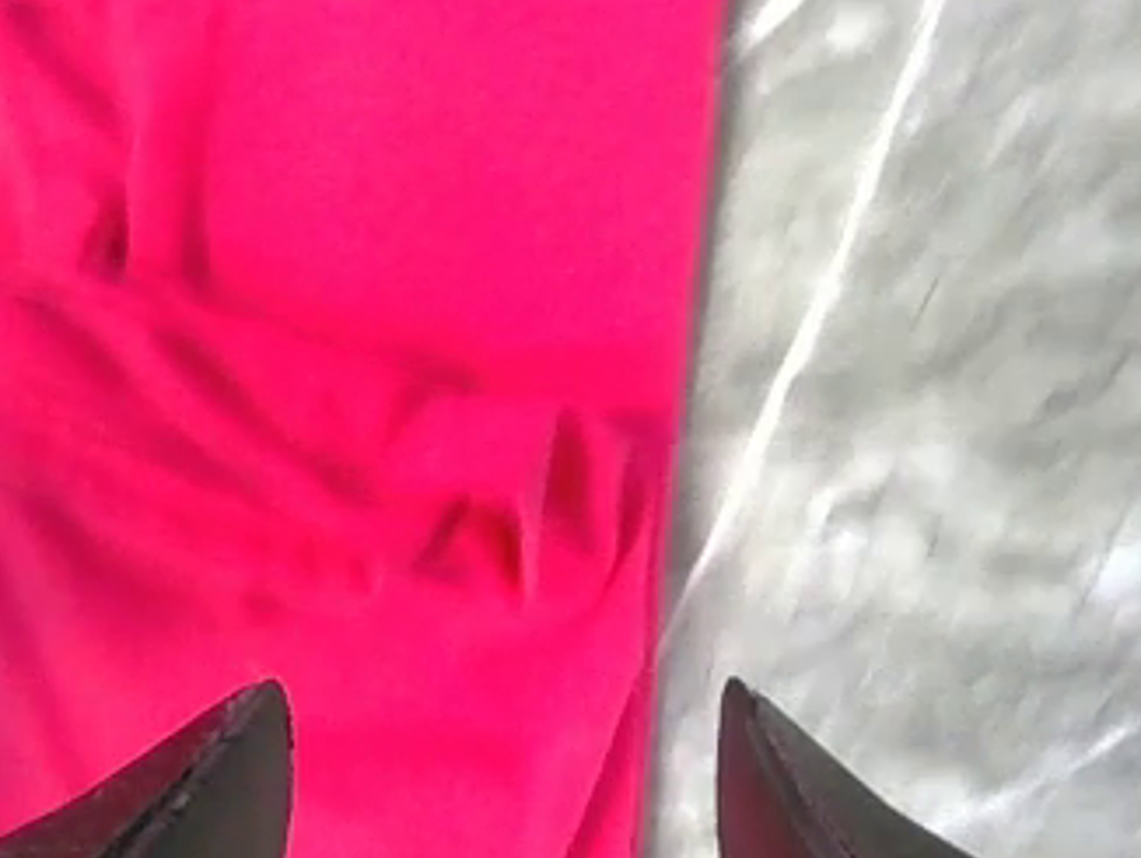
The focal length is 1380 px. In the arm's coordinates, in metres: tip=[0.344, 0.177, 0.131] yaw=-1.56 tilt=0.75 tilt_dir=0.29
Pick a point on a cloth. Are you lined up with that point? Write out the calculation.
Cloth: at (225, 82)
Going straight down, the gripper lands at: (681, 551)
Gap right in the picture: about -0.084 m
Gap up in the picture: about 0.088 m
Picture right, in the arm's axes = (cos(yaw), sin(yaw)) = (cos(-1.56), sin(-1.56)) = (0.011, -1.000)
Picture up, in the arm's axes = (-sin(yaw), cos(yaw)) = (1.000, 0.011)
Move = gap right * picture right + gap up * picture up = -0.084 * (0.011, -1.000) + 0.088 * (1.000, 0.011) = (0.087, 0.085) m
Target = tip + move = (0.344, 0.177) + (0.087, 0.085) = (0.431, 0.262) m
Distance to move = sqrt(0.087^2 + 0.085^2) = 0.122 m
Lined up (within 0.02 m)? 0.122 >= 0.02, so no
